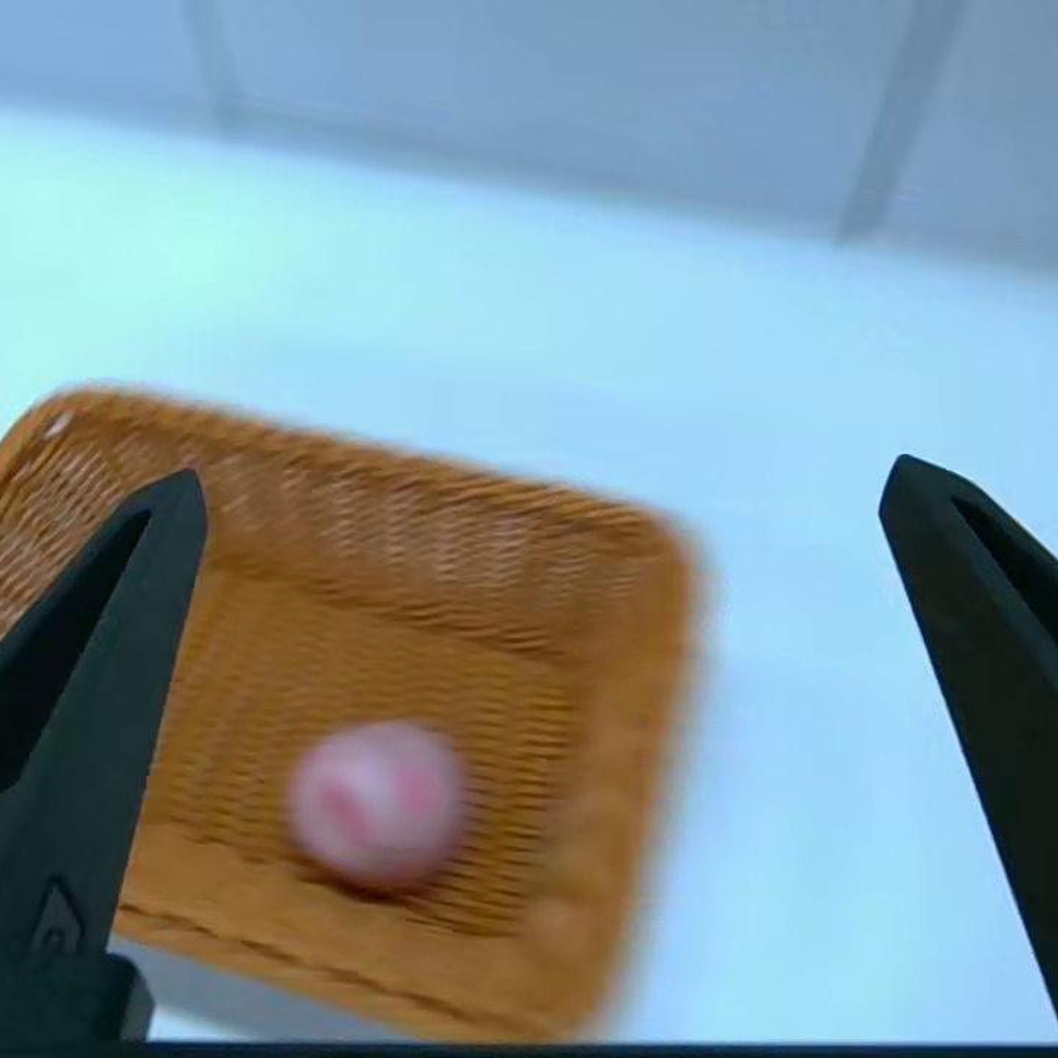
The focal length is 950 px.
The real-world width of the peach is close to 6.5cm.
The peach located at (376,801) and the basket located at (275,691) are 9.3cm apart.
Of the basket and the peach, the more remote from the camera is the basket.
